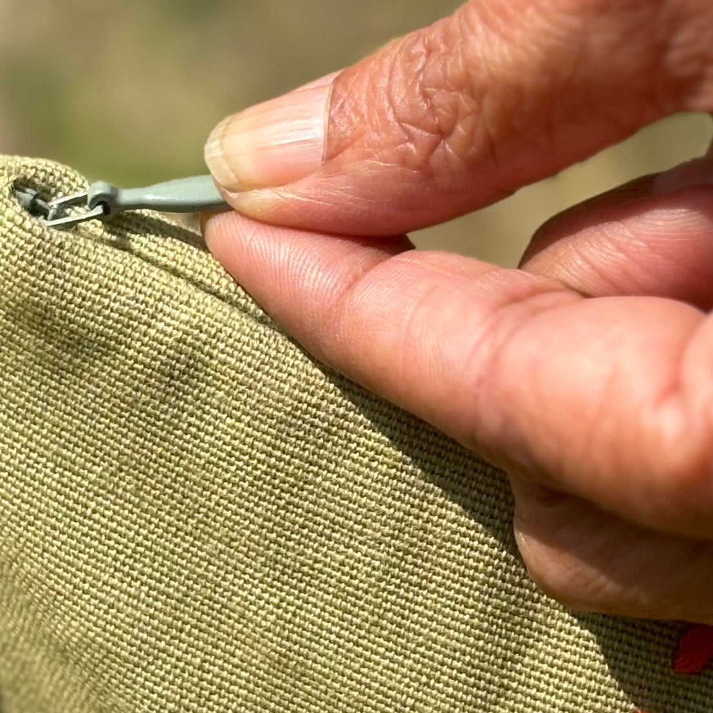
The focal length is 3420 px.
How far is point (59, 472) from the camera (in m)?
0.317
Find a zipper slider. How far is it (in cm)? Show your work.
Location: (118, 199)
Edges: (17, 204), (224, 197)
Span in the image = sqrt((224 - 17)**2 + (204 - 197)**2) = 207 px
Actual span ~ 1.9 cm
Depth = focal length * actual span / span in the image = 3420 * 1.9 / 207 = 31.4 cm
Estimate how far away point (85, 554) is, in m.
0.318
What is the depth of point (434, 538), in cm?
31.1
